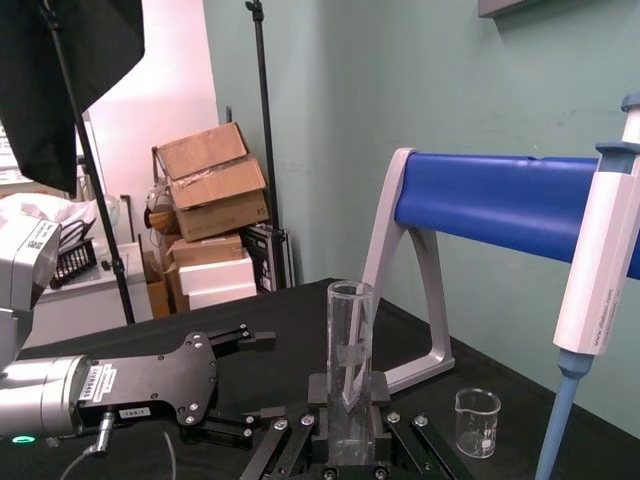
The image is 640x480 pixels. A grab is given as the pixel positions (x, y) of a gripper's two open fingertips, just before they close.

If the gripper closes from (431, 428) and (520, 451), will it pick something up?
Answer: Yes

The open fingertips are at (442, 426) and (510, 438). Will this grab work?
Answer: Yes

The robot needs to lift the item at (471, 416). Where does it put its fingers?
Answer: [[443, 419], [510, 434]]

